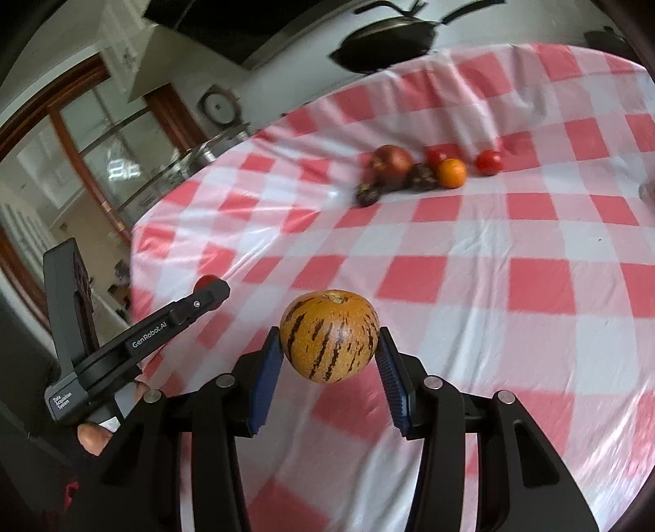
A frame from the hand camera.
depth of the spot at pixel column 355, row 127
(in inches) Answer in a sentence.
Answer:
Relative to the camera, the spot at pixel column 355, row 127 sits at a depth of 14 in.
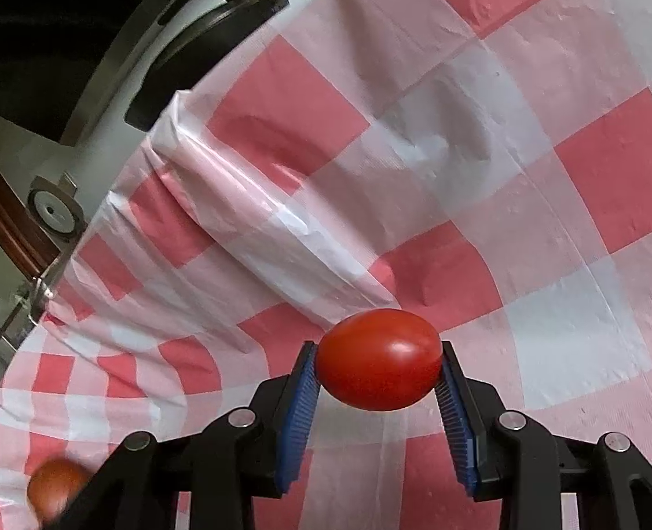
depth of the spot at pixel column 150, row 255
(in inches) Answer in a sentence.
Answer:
Relative to the camera, the spot at pixel column 150, row 255 sits at a depth of 8 in.
